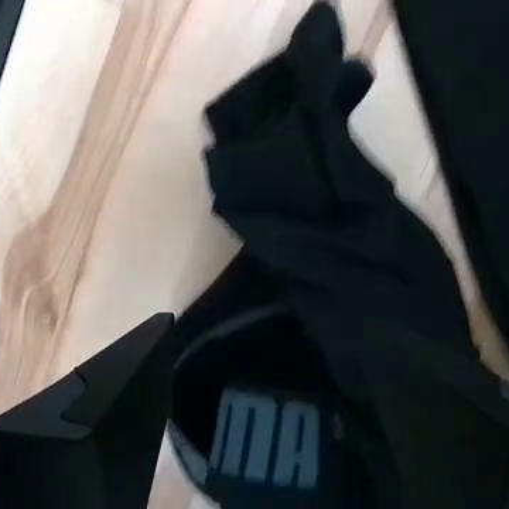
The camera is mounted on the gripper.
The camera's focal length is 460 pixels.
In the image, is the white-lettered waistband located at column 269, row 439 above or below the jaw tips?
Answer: below
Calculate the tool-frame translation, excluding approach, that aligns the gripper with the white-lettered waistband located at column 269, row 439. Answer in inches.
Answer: 0.1 in to the right; 1.9 in down
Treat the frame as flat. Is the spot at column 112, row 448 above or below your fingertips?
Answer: below
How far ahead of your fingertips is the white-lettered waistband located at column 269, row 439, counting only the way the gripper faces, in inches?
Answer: 0.7 in
